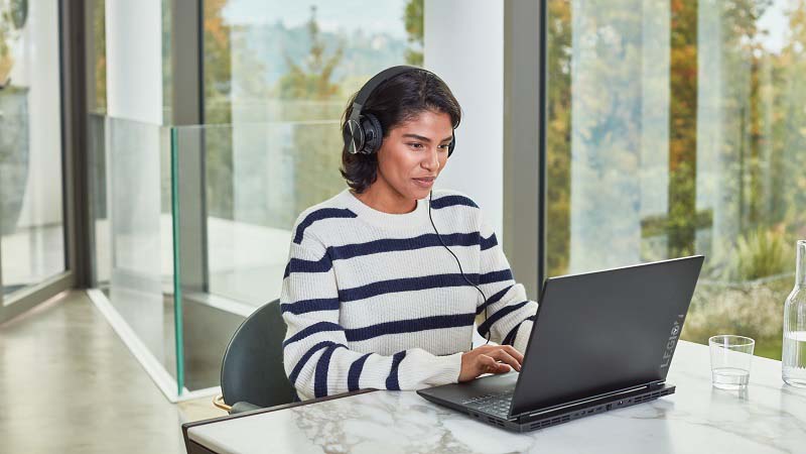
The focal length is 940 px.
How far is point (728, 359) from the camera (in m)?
1.65
